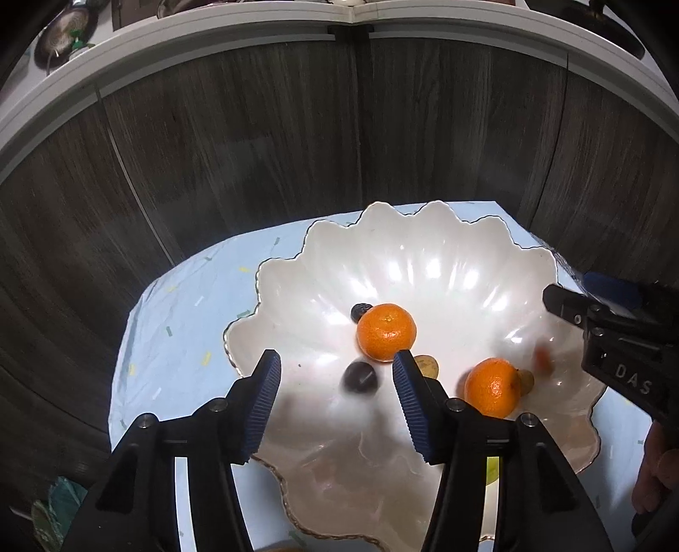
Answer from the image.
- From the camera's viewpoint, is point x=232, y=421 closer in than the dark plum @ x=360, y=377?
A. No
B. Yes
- B
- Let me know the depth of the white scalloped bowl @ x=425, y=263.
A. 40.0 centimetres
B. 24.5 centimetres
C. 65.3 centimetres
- B
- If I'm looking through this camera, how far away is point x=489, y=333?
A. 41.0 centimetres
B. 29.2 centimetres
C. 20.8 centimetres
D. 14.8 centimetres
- C
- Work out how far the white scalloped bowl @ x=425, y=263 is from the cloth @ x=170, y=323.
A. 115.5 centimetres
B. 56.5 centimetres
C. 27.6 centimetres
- C
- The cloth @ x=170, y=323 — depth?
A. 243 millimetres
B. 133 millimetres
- A
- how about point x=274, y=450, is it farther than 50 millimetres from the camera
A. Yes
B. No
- A
